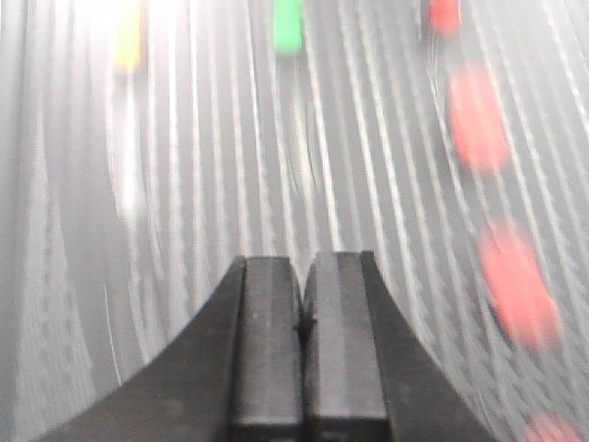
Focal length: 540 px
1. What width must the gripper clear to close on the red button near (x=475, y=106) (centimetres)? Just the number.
4.1
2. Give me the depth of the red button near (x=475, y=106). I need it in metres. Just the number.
0.423
